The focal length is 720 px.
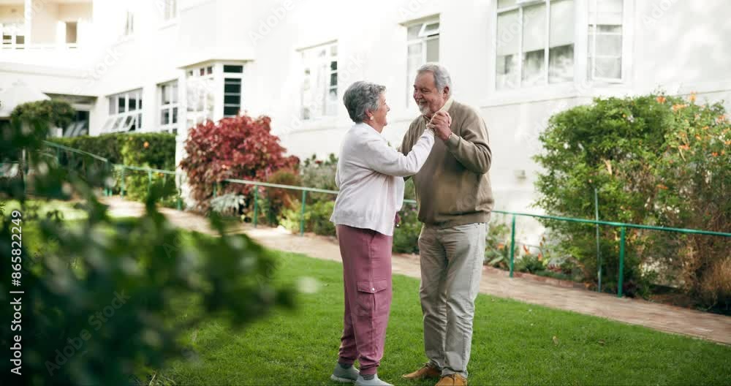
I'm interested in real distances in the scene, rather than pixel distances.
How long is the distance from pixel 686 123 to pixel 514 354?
14.4 feet

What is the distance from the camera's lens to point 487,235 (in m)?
10.9

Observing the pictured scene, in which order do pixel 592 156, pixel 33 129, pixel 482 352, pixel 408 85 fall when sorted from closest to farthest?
pixel 33 129
pixel 482 352
pixel 592 156
pixel 408 85

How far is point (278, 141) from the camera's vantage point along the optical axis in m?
16.3

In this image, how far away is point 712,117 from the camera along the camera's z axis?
8.36m

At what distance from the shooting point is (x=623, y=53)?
10.6 m

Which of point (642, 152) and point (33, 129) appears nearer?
point (33, 129)

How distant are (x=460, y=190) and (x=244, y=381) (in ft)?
6.08

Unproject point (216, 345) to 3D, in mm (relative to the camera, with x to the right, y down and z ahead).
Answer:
(-263, 268, 1263)

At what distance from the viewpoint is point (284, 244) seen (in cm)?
1192

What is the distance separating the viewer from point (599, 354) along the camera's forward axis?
18.0 ft

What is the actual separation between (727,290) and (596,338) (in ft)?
8.22

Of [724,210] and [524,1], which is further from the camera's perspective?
[524,1]

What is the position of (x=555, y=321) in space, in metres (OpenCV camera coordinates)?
(1.74, 1.18, 6.57)

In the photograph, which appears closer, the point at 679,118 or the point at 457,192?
the point at 457,192

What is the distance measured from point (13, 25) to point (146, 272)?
124 ft

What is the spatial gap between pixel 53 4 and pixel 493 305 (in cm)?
3175

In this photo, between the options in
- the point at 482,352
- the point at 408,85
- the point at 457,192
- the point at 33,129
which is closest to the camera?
the point at 33,129

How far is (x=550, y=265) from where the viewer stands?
33.4 feet

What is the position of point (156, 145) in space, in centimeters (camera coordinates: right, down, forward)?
(-565, -129, 1936)

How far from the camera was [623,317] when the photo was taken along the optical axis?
7.10 meters

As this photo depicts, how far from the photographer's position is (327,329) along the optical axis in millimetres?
6117

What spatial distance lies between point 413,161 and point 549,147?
5.63 m
